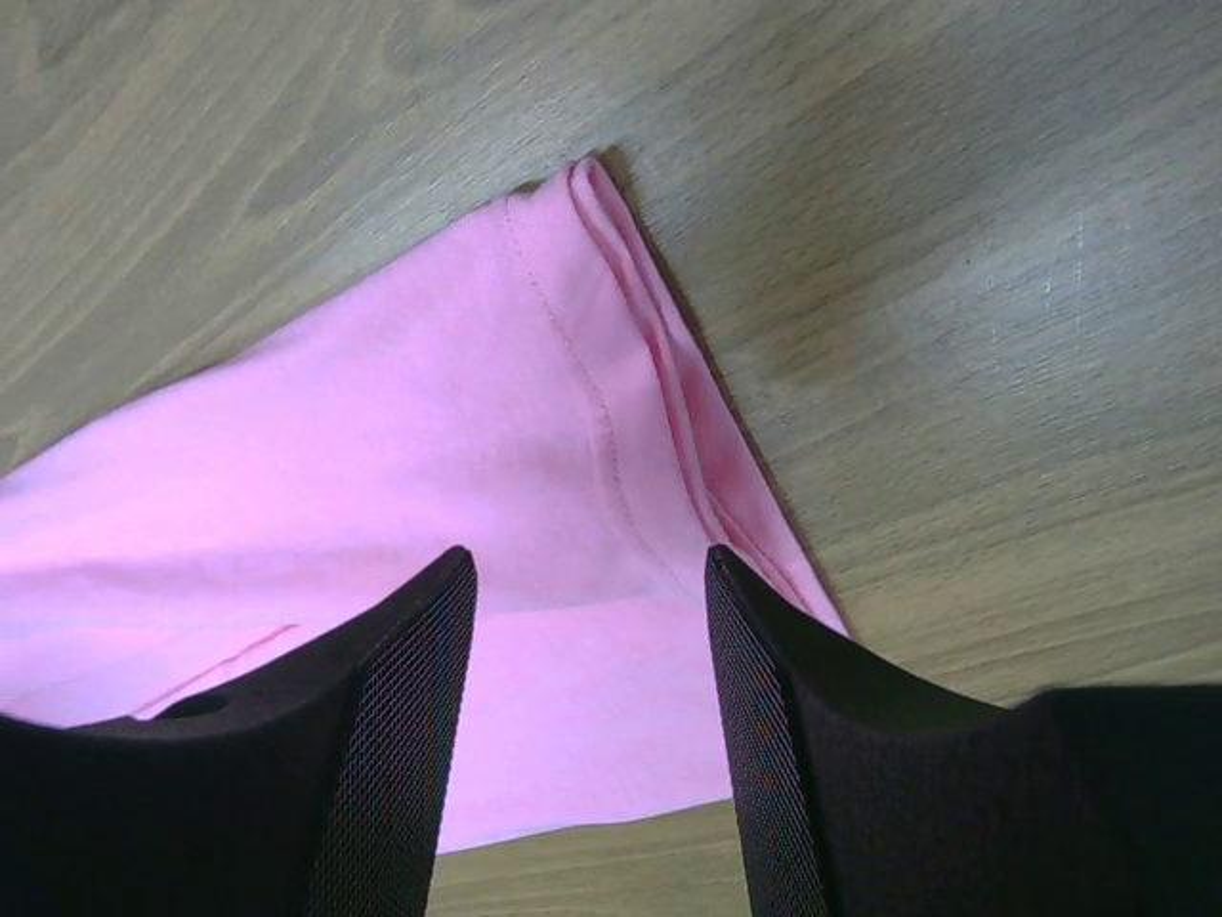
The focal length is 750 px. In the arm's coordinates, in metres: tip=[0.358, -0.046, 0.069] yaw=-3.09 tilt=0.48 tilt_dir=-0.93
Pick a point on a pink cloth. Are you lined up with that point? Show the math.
Pink cloth: pixel (506, 396)
Where the gripper would land: (645, 453)
Error right in the image ≈ -0.040 m
Error up in the image ≈ 0.010 m
Image right, in the arm's axes = (cos(yaw), sin(yaw)) = (cos(-3.09), sin(-3.09)) = (-0.999, -0.052)
Image up, in the arm's axes = (-sin(yaw), cos(yaw)) = (0.052, -0.999)
Move = error right × image right + error up × image up = -0.040 × (-0.999, -0.052) + 0.010 × (0.052, -0.999) = (0.040, -0.008) m
Target = tip + move = (0.358, -0.046) + (0.040, -0.008) = (0.398, -0.054) m
Length of the move = √(0.040² + (-0.008)²) = 0.041 m
Lined up (within 0.02 m)? 0.041 ≥ 0.02, so no
